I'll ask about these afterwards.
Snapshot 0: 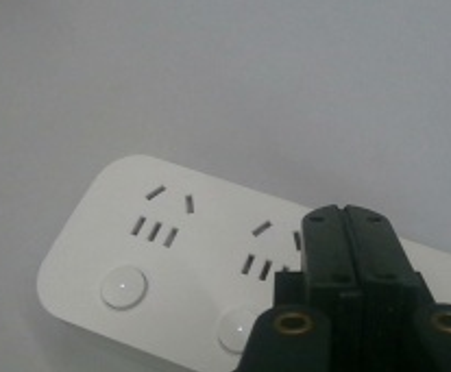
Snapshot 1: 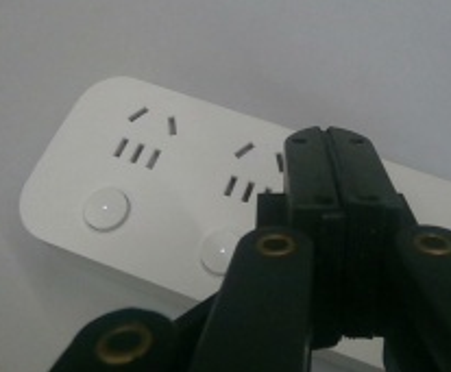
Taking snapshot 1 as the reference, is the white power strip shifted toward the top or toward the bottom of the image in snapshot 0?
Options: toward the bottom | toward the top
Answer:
toward the bottom
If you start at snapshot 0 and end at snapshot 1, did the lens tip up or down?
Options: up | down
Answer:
down
